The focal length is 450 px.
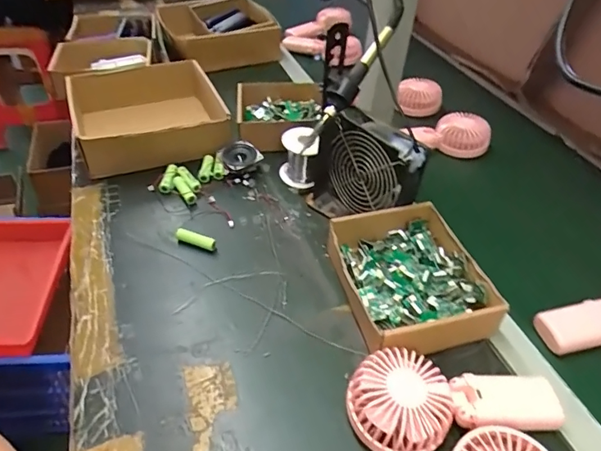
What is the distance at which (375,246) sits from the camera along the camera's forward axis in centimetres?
53.2

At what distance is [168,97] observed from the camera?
2.653 feet

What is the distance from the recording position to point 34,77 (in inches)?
68.99

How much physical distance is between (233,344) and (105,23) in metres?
0.89

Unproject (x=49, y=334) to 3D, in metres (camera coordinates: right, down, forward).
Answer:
(-0.484, 0.209, 0.883)

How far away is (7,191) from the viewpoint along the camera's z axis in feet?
4.04

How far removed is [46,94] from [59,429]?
4.351ft

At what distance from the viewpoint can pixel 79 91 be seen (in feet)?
2.58

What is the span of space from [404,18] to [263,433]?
0.47 meters

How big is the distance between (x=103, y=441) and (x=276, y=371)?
0.514ft

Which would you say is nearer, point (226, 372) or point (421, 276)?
point (226, 372)

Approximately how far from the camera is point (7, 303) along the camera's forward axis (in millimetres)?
899

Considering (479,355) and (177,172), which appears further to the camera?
(177,172)

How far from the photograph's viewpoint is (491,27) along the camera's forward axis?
1154 mm

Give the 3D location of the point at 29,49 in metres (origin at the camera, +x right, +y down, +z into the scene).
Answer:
(-0.976, -0.634, 1.630)

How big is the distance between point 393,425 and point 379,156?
0.949 ft

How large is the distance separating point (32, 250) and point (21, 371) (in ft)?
1.07

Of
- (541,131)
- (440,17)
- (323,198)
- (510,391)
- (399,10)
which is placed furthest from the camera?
(440,17)

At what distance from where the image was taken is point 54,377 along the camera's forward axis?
2.952 feet

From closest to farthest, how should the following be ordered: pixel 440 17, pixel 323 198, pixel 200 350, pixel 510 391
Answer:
pixel 510 391
pixel 200 350
pixel 323 198
pixel 440 17

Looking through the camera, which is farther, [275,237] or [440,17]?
[440,17]

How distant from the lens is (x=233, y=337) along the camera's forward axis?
46.0 cm

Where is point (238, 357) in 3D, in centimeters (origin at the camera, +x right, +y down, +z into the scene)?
(-6.1, 13.0, 44.8)
